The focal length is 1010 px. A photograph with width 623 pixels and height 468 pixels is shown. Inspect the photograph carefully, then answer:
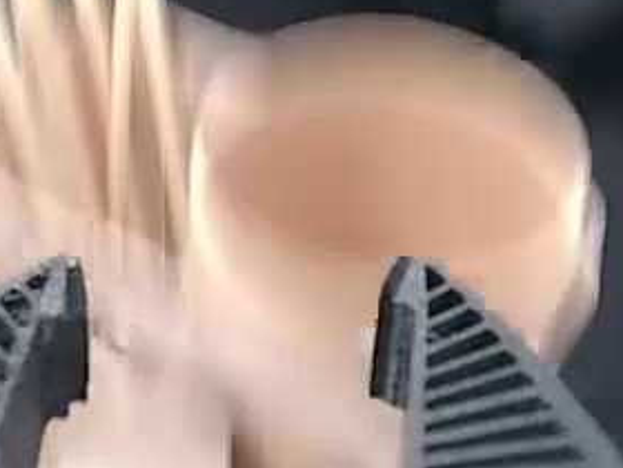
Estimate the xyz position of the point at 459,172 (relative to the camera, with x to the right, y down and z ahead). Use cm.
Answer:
(3.1, -1.3, 21.9)

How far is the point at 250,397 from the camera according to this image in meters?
0.240

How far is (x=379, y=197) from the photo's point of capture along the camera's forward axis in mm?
226

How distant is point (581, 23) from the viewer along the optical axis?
0.732 metres

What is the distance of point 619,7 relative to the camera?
778mm

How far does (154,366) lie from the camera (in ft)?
0.835

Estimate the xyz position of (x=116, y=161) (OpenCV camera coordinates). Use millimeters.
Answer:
(-46, -17, 239)

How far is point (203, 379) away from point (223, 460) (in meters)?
0.040

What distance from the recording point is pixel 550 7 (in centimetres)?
71.7

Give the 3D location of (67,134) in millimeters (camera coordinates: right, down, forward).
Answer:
(-58, -23, 237)

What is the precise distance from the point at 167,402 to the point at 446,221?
9.1cm

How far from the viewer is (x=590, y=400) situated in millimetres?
380

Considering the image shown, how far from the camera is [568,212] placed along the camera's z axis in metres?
0.196

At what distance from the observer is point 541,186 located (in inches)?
8.05

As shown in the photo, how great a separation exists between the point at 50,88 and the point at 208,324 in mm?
67

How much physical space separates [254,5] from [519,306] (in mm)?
347
